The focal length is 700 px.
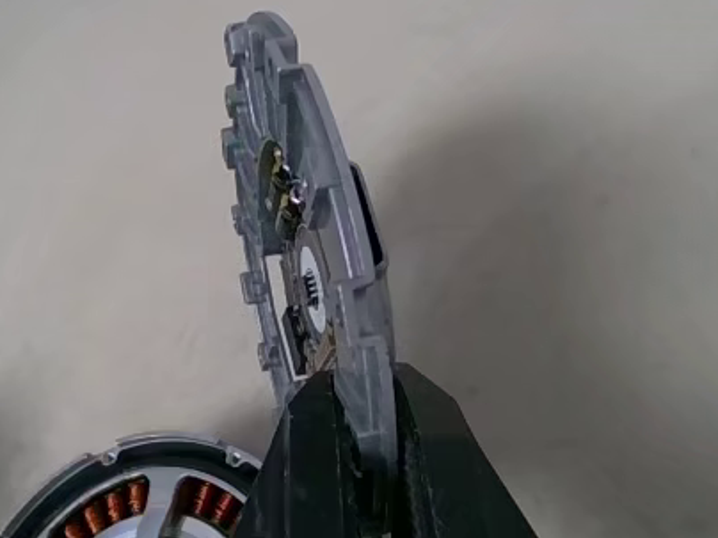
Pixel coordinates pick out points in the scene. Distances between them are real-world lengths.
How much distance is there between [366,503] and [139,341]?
7.18 inches

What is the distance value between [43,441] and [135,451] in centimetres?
12.9

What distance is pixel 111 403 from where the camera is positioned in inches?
9.35

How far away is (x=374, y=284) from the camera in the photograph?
0.082 m

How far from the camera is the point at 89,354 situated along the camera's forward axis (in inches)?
10.19

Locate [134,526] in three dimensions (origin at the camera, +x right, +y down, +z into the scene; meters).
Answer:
(-0.048, 0.055, 0.143)

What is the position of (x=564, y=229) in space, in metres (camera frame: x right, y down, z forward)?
(0.046, -0.009, 0.165)

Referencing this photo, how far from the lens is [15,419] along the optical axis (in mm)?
270

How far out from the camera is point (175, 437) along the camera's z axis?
14.0 cm

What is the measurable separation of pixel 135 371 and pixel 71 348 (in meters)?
0.047

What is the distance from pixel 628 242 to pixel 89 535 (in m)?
0.134

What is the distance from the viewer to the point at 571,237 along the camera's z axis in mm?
163

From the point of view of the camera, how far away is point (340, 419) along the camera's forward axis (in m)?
0.082

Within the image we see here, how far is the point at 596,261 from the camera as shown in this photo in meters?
0.157

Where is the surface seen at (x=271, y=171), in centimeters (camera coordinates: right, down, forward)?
(-1.6, -1.7, 12.4)

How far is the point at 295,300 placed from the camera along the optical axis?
0.127 meters

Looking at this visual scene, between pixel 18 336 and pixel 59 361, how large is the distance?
0.043m

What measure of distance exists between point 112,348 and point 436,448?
20.2 centimetres
